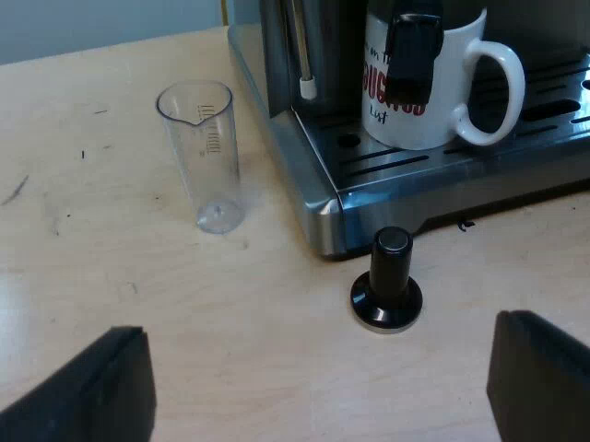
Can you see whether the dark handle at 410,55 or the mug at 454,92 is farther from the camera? The more distant is the mug.
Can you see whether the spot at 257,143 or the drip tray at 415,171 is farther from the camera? The more distant is the spot at 257,143.
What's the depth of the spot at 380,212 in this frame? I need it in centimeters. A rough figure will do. Estimated at 40 cm.
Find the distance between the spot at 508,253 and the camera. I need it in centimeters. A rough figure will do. 42 cm.
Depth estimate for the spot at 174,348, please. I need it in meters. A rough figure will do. The depth is 0.38 m.
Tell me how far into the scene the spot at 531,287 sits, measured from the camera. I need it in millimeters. Depth: 402 mm.
